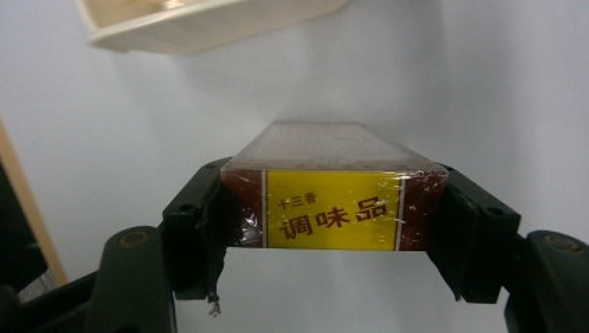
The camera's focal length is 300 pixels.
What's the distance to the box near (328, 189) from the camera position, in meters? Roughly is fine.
roughly 0.07 meters
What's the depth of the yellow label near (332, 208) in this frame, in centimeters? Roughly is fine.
roughly 7 centimeters
